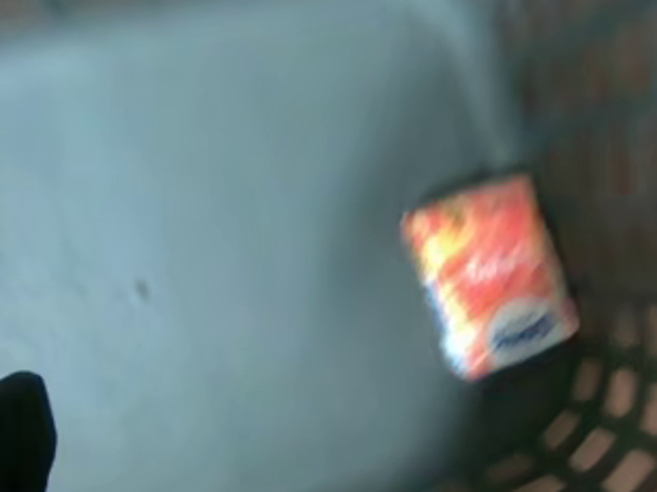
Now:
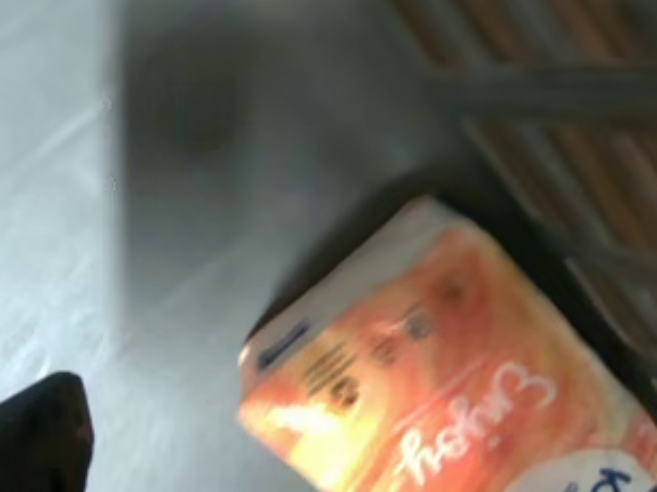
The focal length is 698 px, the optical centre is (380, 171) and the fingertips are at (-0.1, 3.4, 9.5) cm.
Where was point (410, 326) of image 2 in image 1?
[494, 207]
